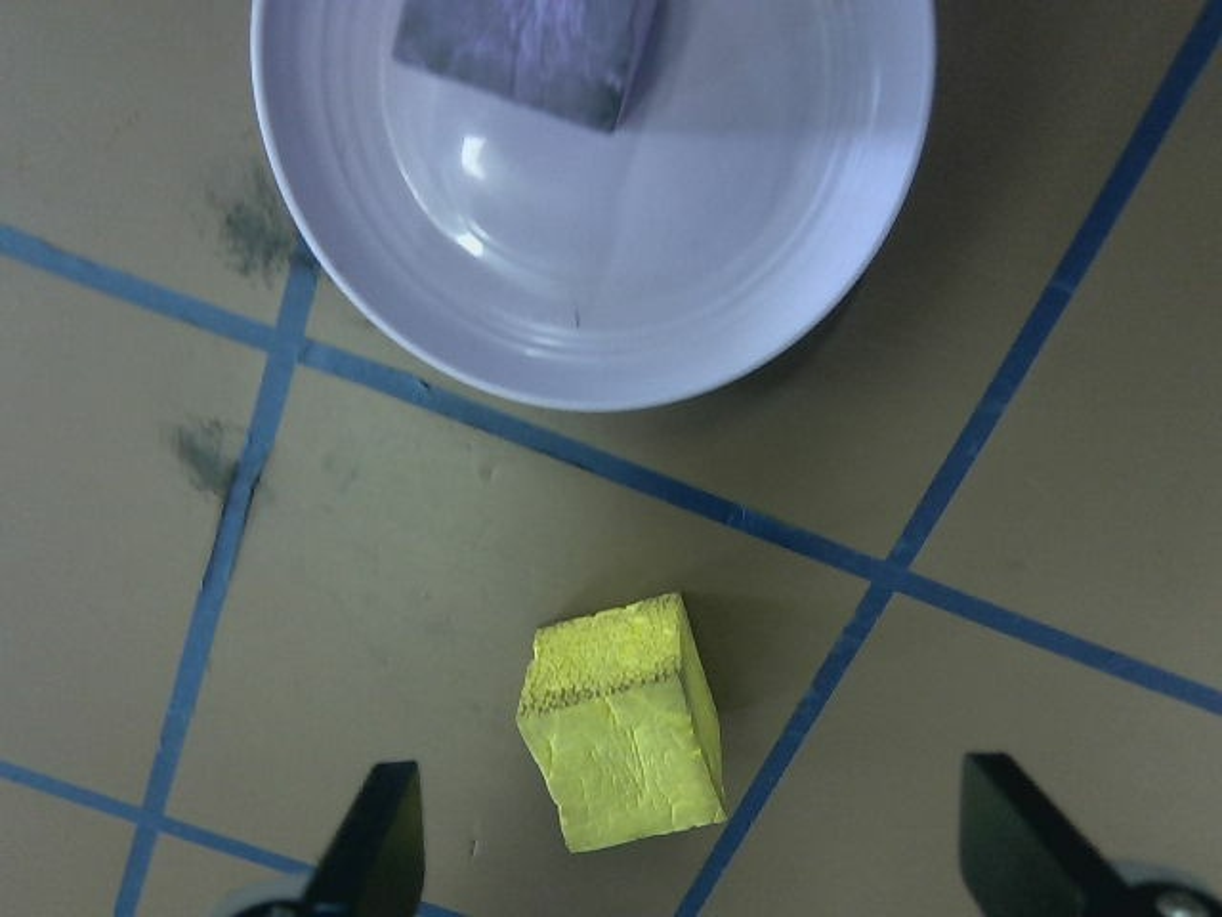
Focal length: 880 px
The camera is 31 cm above the table.
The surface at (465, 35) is 6 cm above the table.
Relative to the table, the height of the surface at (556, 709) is 6 cm.
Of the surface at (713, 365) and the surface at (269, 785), the surface at (713, 365) is higher.
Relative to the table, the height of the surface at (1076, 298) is 0 cm.
